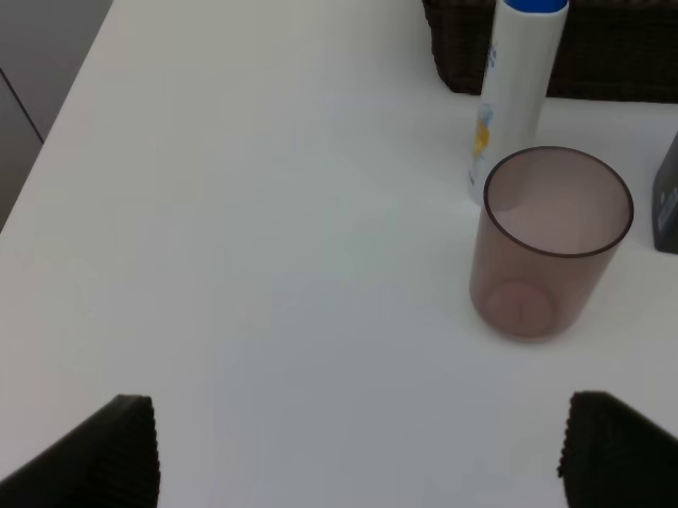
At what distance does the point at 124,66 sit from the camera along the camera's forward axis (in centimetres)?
51.6

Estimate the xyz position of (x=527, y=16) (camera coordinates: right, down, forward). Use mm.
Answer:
(90, -112, 308)

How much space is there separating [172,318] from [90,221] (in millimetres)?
98

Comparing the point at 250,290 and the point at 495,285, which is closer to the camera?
the point at 495,285

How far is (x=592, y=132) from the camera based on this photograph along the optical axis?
17.97 inches

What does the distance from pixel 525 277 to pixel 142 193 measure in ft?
0.863

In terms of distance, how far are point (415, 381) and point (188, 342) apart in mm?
131

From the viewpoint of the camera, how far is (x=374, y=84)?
49.2 cm

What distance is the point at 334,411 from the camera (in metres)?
0.343

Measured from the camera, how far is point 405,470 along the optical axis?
324 millimetres

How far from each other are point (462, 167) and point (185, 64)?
0.777ft

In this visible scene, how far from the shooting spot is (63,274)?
40.2 cm

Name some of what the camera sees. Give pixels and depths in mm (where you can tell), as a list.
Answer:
- cup [551,243]
- white bottle [514,95]: 347 mm

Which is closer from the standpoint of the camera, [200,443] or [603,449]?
[603,449]

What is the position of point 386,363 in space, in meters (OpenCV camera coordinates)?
(0.027, 0.062, 0.357)

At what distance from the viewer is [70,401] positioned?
35.3 centimetres

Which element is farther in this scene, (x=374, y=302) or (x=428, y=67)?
(x=428, y=67)

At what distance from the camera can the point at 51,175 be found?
452 millimetres
